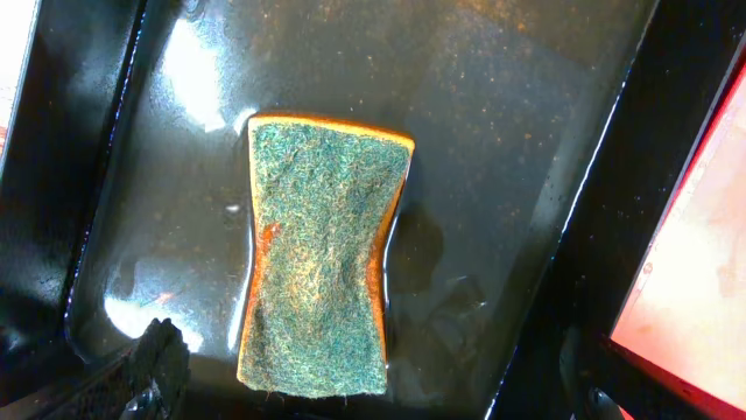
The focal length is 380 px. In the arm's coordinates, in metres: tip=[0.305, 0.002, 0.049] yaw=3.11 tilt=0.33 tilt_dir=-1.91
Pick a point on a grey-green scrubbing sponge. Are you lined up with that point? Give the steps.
Grey-green scrubbing sponge: at (291, 336)
Spot straight below the gripper: (360, 292)
Gap right in the image ~ -0.024 m
Gap up in the image ~ -0.013 m
Image right, in the arm's axes = (cos(yaw), sin(yaw)) = (cos(3.11), sin(3.11)) = (-1.000, 0.032)
Image up, in the arm's axes = (-sin(yaw), cos(yaw)) = (-0.032, -1.000)
Move = gap right * image right + gap up * image up = -0.024 * (-1.000, 0.032) + (-0.013) * (-0.032, -1.000) = (0.024, 0.012) m
Target = tip + move = (0.305, 0.002) + (0.024, 0.012) = (0.329, 0.014) m
Length of the move = sqrt(0.024**2 + 0.012**2) = 0.027 m
Lined up (within 0.02 m)? 0.027 >= 0.02, so no
